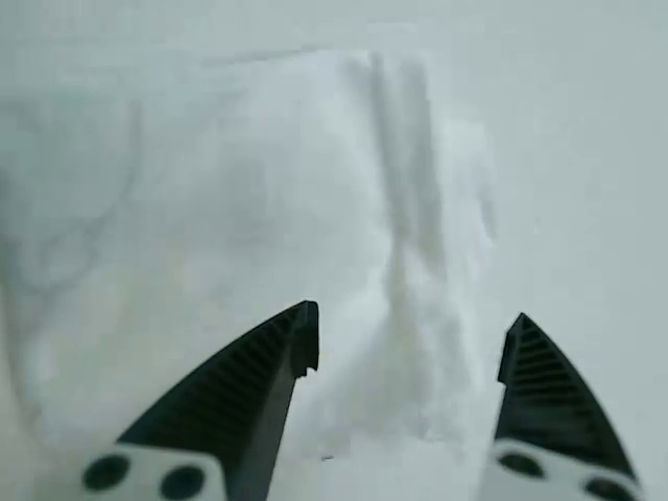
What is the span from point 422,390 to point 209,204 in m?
0.109

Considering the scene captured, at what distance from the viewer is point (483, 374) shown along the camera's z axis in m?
0.190

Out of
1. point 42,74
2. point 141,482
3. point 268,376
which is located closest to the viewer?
point 141,482

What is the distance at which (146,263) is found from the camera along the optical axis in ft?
0.566

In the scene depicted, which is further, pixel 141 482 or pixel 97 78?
pixel 97 78

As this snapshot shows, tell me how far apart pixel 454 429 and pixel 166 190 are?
0.471ft

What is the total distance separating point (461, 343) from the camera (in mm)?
187

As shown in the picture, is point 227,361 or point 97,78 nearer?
point 227,361

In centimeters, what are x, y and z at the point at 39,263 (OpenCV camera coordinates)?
(-10.8, 0.4, 16.7)

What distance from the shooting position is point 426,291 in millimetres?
185

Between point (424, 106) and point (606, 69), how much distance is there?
0.268 ft

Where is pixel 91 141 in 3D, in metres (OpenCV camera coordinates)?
(-0.091, -0.039, 0.169)

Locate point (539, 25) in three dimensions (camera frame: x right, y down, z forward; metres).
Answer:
(0.079, -0.092, 0.193)

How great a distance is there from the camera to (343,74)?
181 mm

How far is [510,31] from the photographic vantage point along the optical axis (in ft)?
0.628

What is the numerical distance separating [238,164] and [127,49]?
0.185ft

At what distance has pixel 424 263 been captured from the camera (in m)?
0.185

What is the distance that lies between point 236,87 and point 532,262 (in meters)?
0.136

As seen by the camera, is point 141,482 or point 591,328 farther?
point 591,328

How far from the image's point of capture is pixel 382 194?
183 millimetres

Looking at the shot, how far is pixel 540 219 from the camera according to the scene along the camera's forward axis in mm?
194

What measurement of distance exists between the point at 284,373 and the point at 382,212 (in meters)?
0.090

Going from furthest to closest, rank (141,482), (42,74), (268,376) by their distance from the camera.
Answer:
1. (42,74)
2. (268,376)
3. (141,482)
